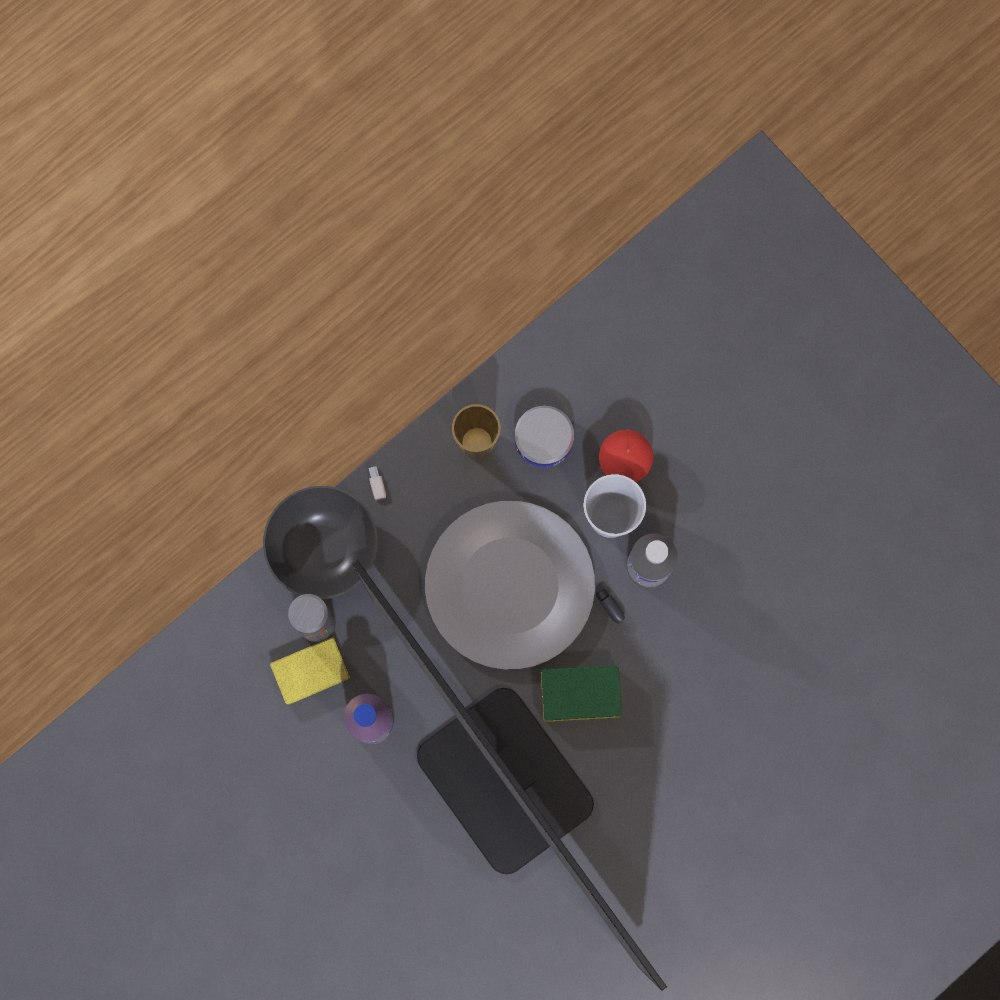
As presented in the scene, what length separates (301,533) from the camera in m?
2.653

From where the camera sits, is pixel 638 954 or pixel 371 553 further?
pixel 371 553

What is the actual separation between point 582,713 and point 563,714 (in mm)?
26

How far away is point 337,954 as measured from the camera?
8.392 feet

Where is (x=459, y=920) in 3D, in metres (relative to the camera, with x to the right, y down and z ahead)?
(-0.056, 0.581, 2.566)

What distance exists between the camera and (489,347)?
364.4cm

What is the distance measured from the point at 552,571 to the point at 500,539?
8.7cm

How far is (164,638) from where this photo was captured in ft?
8.638

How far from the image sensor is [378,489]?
2.659m

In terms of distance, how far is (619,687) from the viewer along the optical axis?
258.5cm

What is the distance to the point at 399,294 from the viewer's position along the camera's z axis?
366.3 centimetres

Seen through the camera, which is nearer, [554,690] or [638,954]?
[638,954]

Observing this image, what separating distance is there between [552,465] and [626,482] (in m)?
0.132

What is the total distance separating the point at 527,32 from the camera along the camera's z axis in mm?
3758

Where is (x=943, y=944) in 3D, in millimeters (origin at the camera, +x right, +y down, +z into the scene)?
(611, 613, 2561)

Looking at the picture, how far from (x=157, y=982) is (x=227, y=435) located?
1324 mm

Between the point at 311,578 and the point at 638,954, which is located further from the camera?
the point at 311,578

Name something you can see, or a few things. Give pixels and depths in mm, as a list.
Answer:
- can [544,436]: 2648 mm
- plug [610,606]: 2622 mm
